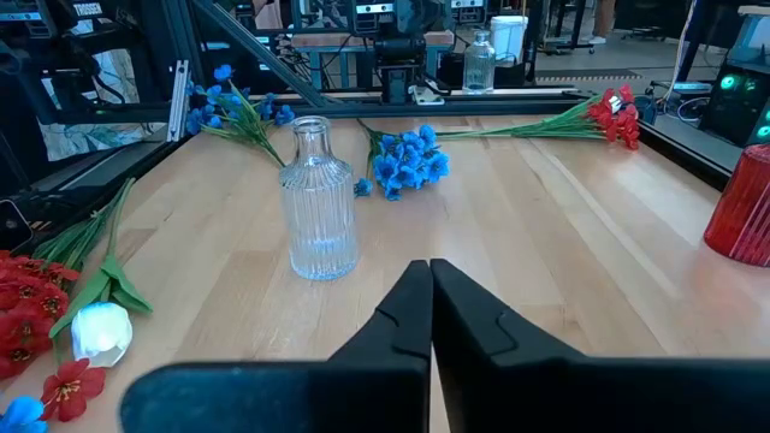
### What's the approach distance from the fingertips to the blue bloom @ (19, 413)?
0.06 meters

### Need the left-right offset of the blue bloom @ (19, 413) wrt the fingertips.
left by 0.20 meters

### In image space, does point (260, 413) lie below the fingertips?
yes

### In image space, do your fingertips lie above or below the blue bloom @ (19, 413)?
above

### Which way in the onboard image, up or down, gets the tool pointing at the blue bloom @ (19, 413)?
down

